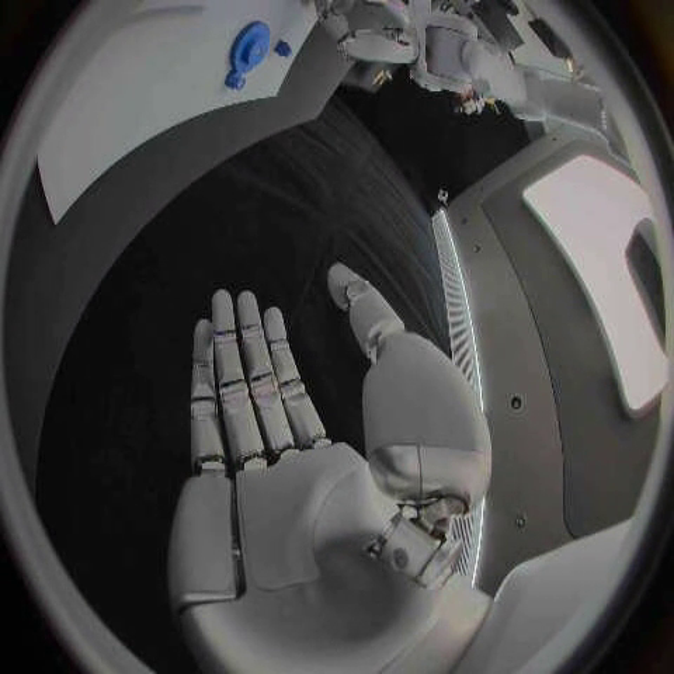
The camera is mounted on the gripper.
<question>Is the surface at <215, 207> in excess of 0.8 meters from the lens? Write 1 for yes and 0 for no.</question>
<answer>0</answer>
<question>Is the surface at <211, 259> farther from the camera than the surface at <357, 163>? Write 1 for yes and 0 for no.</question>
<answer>0</answer>
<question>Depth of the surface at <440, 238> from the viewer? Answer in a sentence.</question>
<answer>The range from the camera to the surface at <440, 238> is 2.06 meters.</answer>
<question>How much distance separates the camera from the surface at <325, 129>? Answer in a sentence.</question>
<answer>Looking through the camera, the surface at <325, 129> is about 1.21 meters away.</answer>
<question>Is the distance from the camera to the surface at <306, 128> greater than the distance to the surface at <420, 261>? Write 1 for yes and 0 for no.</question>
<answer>0</answer>
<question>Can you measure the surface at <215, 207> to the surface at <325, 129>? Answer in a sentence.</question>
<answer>The distance separating the surface at <215, 207> and the surface at <325, 129> is roughly 1.27 meters.</answer>
